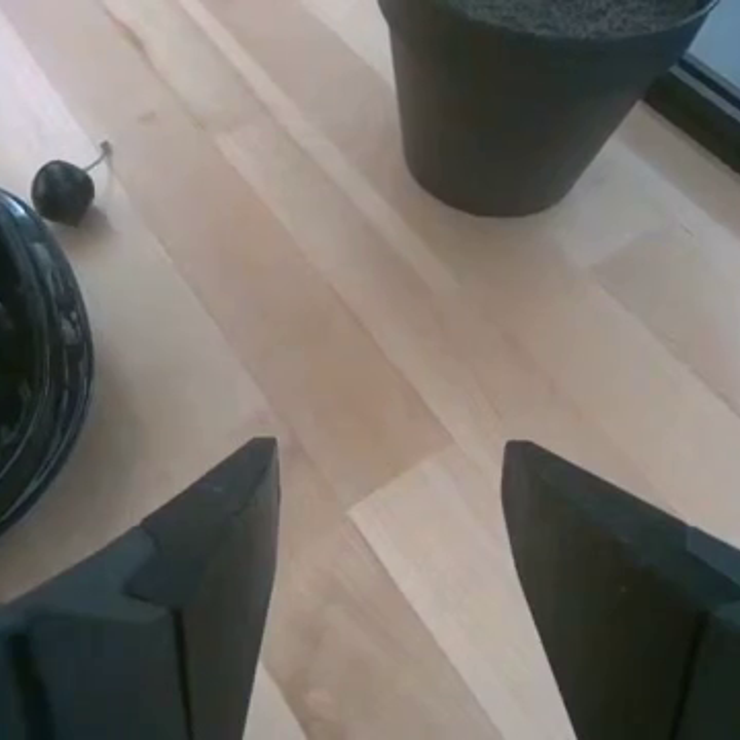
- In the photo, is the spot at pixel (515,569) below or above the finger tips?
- below
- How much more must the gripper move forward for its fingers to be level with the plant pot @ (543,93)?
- 14.2 centimeters
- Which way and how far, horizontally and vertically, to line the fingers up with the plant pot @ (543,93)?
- 5.7 centimeters to the right and 6.4 centimeters up
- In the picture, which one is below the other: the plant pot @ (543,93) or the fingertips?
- the fingertips
